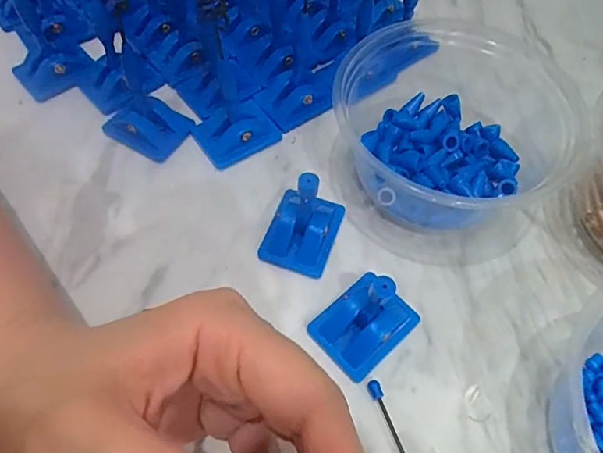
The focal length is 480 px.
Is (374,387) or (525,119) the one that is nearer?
(374,387)

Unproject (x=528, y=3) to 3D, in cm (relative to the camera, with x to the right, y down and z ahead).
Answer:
(17.1, -16.8, 35.7)

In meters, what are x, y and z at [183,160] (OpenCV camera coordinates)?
(-0.067, -0.038, 0.271)

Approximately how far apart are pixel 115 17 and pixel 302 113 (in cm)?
15.4

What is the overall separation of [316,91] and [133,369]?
202mm

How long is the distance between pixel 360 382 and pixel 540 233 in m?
0.13

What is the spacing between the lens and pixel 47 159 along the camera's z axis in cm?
27.4

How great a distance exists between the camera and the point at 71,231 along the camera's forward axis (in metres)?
0.25

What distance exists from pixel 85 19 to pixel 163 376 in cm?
28.9

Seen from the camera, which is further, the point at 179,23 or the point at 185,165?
the point at 179,23

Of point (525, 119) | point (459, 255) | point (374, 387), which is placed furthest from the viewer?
point (525, 119)

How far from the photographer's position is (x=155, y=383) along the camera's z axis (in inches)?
5.41

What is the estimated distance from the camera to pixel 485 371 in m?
0.22

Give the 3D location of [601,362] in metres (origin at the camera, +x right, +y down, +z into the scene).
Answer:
(0.132, 0.060, 0.210)

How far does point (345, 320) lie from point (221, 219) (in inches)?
3.36

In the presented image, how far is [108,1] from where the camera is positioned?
0.33 metres

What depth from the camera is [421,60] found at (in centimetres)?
31.9

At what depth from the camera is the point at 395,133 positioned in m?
0.26

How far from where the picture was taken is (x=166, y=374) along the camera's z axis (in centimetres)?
13.8

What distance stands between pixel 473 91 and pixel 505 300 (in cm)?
14.4

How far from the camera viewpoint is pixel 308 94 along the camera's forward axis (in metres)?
0.28

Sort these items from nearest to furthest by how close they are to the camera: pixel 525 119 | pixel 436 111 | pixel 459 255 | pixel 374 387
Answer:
1. pixel 374 387
2. pixel 459 255
3. pixel 436 111
4. pixel 525 119

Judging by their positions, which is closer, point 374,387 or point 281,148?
point 374,387
